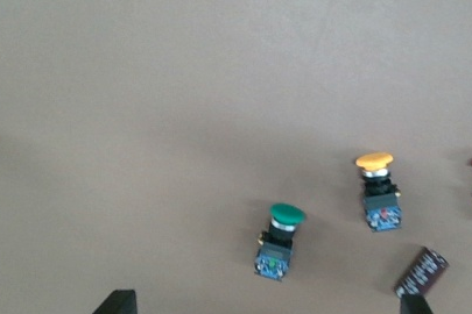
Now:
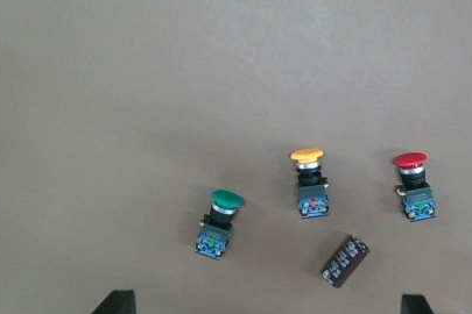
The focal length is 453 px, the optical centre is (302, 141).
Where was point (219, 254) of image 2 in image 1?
[281, 274]
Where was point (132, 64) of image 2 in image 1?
[176, 71]
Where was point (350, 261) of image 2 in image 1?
[428, 277]
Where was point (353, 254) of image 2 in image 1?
[432, 269]
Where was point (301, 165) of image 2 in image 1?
[368, 173]
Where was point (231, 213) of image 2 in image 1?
[292, 229]
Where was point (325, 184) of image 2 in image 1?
[397, 192]
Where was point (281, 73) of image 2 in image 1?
[340, 71]
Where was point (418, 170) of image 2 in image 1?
out of view
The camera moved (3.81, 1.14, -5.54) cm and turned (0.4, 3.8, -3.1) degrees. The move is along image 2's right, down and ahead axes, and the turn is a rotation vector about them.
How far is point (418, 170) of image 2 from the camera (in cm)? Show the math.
Match in image 1: out of view, so can't triangulate
Depth by eye ~ 52.5 cm
